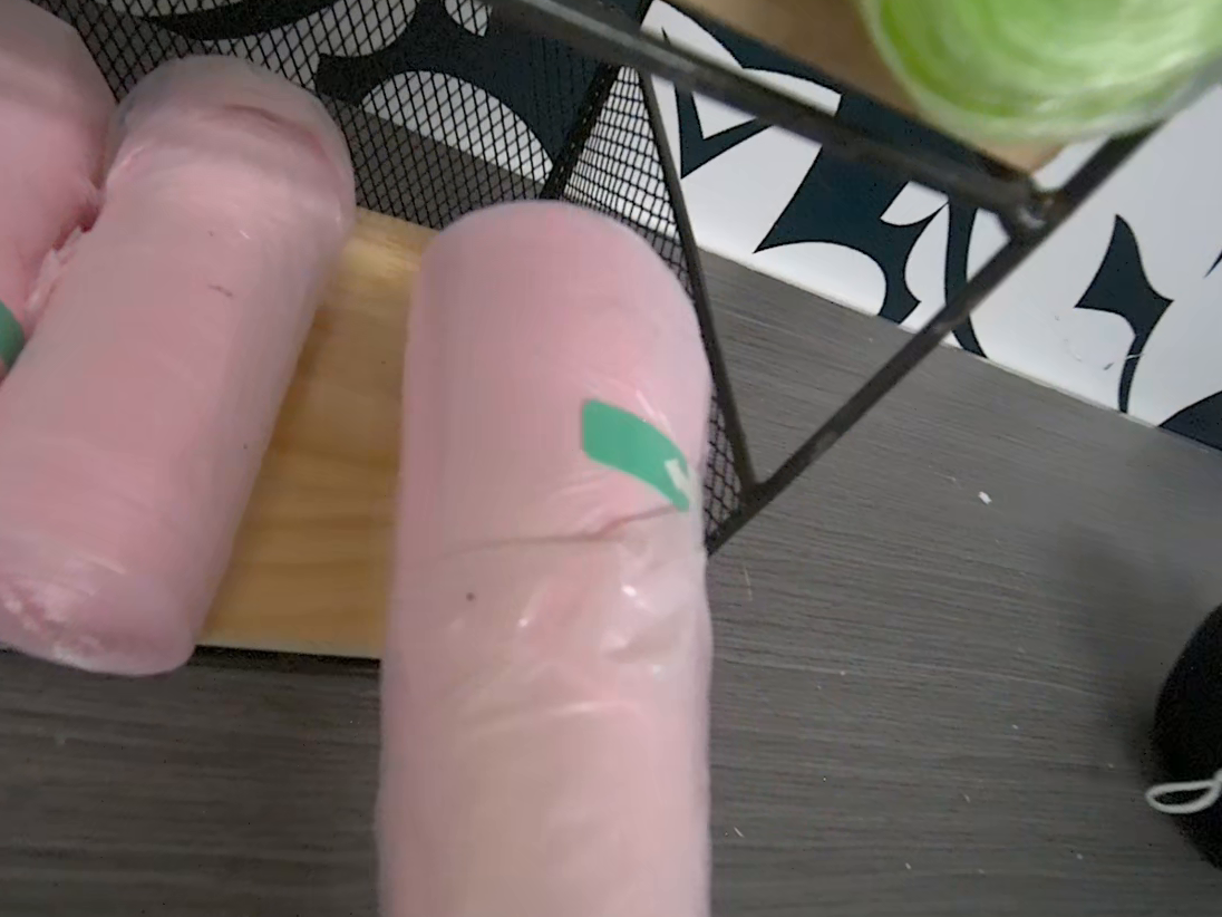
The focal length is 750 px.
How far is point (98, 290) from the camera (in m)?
0.147
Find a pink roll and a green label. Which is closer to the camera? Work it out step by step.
Pink roll: at (98, 492), depth ≈ 13.1 cm
Green label: at (626, 441), depth ≈ 8.8 cm
Compare the depths: 8.8 < 13.1
Closer to the camera: green label
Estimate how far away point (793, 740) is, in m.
0.246
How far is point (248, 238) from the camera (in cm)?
16.8
